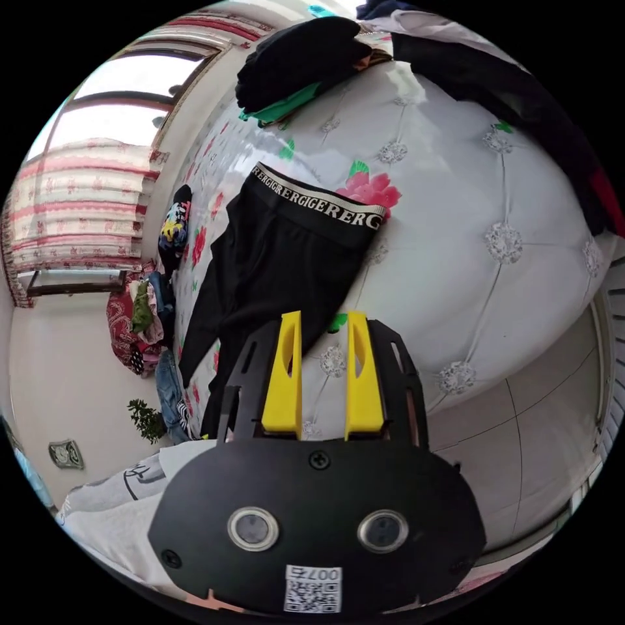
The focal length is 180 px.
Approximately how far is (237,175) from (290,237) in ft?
1.259

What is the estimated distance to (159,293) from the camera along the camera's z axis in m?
0.787

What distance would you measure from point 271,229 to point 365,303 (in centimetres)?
21.3

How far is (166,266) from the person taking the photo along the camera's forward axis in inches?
31.16

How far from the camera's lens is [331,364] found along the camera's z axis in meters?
0.224

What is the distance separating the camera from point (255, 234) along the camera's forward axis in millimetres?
318

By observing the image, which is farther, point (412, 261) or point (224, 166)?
point (224, 166)

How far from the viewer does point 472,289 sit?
0.127 metres

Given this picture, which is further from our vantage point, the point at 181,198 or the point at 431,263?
the point at 181,198

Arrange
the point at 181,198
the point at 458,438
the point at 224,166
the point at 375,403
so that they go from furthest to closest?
1. the point at 181,198
2. the point at 224,166
3. the point at 458,438
4. the point at 375,403

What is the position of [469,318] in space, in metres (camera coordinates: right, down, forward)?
(0.139, -0.001, 0.131)

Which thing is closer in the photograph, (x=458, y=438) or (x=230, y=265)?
(x=458, y=438)

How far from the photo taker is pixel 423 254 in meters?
0.154

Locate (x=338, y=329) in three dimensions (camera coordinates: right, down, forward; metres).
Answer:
(0.028, 0.011, 0.217)

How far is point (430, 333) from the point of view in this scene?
15.4 cm

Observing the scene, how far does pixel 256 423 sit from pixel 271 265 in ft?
0.885

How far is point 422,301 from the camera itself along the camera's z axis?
15.8 cm

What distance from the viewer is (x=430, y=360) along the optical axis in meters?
0.154

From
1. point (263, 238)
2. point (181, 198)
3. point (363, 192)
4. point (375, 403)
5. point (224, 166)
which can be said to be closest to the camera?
point (375, 403)

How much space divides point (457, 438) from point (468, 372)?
7.6 cm

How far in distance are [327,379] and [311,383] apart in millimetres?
28

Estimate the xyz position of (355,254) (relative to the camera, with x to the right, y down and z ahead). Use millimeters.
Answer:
(45, -73, 194)

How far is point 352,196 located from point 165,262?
103.3cm
